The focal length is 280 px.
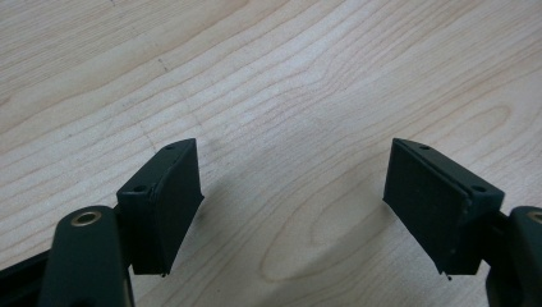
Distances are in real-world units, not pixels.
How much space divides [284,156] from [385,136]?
4.3cm

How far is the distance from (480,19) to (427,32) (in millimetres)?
29

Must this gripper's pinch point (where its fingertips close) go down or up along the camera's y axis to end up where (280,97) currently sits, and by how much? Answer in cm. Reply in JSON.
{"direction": "up", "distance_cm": 3.2}

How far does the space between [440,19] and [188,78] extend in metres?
0.129

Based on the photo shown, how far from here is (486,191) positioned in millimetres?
61

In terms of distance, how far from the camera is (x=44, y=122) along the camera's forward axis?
0.123m

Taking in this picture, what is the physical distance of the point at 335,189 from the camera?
0.354 ft

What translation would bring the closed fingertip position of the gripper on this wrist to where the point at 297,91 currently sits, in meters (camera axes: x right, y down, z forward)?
(0.002, -0.036, 0.012)

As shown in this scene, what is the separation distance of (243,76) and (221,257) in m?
0.080

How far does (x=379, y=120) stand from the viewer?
0.119 m

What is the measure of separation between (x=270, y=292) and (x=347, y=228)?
36 mm

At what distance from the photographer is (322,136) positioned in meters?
0.117

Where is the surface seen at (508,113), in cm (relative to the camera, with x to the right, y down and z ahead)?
(10.2, -1.7, 11.9)

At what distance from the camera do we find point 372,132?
0.383ft

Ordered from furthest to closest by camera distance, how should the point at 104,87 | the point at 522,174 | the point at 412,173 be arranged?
the point at 104,87, the point at 522,174, the point at 412,173

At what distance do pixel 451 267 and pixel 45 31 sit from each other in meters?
0.202

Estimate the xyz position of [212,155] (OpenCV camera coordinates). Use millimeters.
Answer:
(-24, 1, 115)

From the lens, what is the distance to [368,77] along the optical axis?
0.127 m

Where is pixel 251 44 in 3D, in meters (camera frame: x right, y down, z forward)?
(-0.010, -0.054, 0.137)

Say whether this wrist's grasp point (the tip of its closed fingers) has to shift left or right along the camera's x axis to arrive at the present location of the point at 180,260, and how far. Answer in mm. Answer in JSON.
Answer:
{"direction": "left", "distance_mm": 42}

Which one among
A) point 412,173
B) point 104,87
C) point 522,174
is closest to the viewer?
point 412,173

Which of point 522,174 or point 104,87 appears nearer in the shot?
point 522,174

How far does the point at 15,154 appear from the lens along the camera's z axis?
0.386ft

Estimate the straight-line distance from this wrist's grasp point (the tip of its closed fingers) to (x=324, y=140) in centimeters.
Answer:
1.8

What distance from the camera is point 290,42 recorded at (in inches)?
5.37

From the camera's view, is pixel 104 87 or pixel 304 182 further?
pixel 104 87

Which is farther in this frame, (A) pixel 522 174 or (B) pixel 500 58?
(B) pixel 500 58
